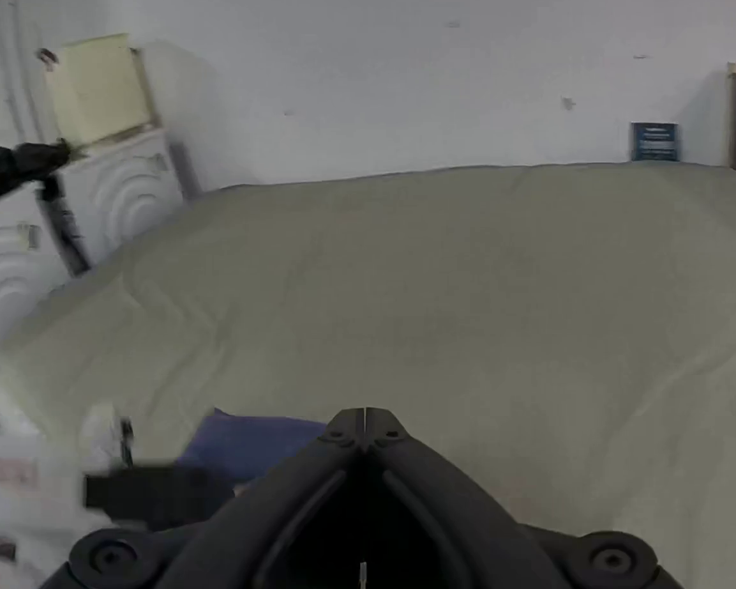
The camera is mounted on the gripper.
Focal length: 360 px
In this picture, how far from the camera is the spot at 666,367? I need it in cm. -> About 31.4 cm
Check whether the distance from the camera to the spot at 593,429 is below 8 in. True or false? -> False
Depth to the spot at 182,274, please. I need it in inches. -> About 29.8 in
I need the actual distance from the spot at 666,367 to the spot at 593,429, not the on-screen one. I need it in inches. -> About 5.0 in
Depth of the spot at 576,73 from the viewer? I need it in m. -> About 0.847 m
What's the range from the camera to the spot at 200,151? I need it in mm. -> About 1440 mm
